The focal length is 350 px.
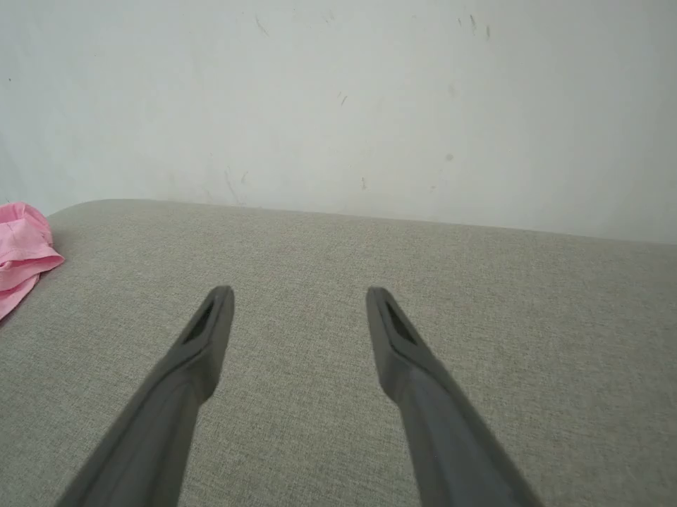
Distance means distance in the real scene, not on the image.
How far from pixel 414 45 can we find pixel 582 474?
0.46 metres

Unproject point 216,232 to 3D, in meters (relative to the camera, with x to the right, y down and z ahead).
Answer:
(-0.152, -0.027, 0.418)

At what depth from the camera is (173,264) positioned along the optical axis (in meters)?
0.35

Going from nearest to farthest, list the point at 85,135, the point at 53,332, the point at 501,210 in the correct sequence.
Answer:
the point at 53,332 < the point at 501,210 < the point at 85,135

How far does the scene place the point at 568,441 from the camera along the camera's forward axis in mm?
197

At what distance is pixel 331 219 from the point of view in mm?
444

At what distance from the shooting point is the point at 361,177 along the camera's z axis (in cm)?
56.6

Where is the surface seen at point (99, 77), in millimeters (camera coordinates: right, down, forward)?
(-452, -336, 601)

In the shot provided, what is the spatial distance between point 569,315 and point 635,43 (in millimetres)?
324

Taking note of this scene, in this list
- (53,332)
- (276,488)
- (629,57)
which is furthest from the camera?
(629,57)

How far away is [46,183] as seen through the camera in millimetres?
839

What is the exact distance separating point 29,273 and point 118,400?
0.23 m

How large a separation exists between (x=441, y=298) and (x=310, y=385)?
0.13 meters

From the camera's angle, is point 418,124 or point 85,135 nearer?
point 418,124

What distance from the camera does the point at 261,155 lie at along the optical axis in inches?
23.56

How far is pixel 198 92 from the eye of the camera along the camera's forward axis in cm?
56.2

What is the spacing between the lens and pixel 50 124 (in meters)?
0.71

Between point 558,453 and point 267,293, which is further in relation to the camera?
point 267,293

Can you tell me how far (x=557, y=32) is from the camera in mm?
397

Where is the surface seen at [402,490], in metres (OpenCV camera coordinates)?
(0.032, 0.121, 0.179)

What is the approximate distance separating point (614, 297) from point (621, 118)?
0.843 feet

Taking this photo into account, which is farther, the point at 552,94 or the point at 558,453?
the point at 552,94
